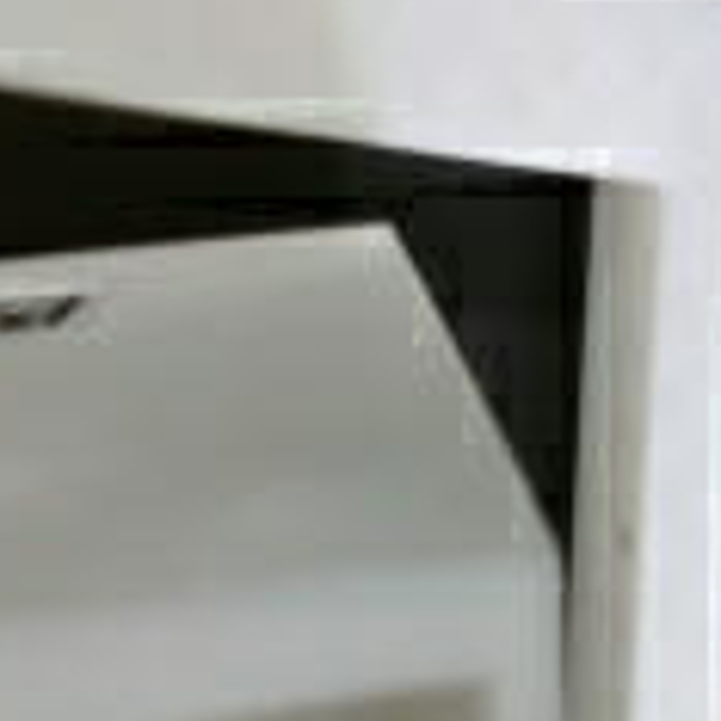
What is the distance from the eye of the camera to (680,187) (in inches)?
6.70

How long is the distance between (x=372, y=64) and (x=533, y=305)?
2.25 inches

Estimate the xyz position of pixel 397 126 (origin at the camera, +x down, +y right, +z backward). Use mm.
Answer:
(-22, 6, -159)

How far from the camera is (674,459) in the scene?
0.174 meters

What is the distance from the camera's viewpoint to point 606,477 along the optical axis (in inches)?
7.38

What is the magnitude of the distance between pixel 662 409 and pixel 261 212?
3.05 inches

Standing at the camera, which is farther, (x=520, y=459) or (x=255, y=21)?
(x=520, y=459)

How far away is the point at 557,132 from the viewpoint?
165 mm

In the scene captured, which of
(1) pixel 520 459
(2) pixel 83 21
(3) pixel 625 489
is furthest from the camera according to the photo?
(1) pixel 520 459

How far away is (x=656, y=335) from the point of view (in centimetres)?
17.2

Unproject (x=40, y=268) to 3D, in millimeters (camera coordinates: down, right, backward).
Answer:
(-9, -57, -180)

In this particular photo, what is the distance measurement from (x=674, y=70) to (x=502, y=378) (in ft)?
0.166

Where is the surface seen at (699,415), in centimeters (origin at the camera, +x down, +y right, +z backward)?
(0.6, 6.2, -17.4)

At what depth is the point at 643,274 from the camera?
0.570ft

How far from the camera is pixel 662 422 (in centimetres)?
17.3

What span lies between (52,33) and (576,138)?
85 mm

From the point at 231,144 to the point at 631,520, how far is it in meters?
0.084

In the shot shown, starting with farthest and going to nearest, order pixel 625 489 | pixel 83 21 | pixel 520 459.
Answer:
pixel 520 459 → pixel 625 489 → pixel 83 21

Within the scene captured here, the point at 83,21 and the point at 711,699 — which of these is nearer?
the point at 83,21

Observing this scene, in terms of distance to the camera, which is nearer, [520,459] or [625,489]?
[625,489]

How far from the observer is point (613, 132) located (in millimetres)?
167

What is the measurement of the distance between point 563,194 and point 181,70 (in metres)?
0.083

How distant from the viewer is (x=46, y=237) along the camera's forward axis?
18.0 centimetres
